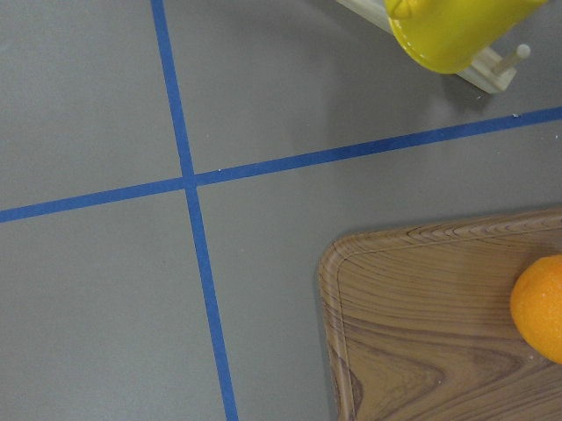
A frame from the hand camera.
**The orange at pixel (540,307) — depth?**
26.5 cm

